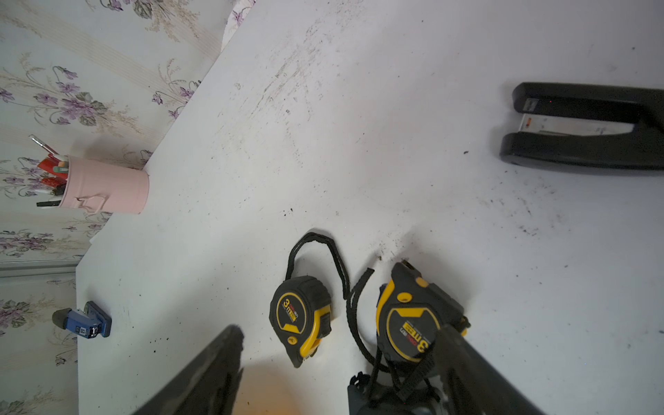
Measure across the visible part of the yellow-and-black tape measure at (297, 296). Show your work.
Actual span ≈ 5.7 cm
Endpoints: (277, 288), (331, 309)
Span in the image = √((331 - 277)² + (309 - 288)²) = 58 px
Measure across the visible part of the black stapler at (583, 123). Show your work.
Actual span ≈ 4.7 cm
Endpoints: (581, 168), (585, 84)
Span in the image = √((585 - 581)² + (168 - 84)²) = 84 px
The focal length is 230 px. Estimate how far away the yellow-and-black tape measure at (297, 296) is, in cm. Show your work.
Distance from the camera = focal length × actual span / span in the image = 230 × 5.7 / 58 = 22.6 cm
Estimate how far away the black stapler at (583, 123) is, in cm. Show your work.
Distance from the camera = focal length × actual span / span in the image = 230 × 4.7 / 84 = 12.9 cm
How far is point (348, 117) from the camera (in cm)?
26.0
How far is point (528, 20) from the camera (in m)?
0.18
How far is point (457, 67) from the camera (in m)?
0.21
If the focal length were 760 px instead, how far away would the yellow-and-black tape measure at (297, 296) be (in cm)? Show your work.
Distance from the camera = focal length × actual span / span in the image = 760 × 5.7 / 58 = 74.7 cm
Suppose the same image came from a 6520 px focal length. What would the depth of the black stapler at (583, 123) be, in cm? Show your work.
Distance from the camera = focal length × actual span / span in the image = 6520 × 4.7 / 84 = 364.8 cm
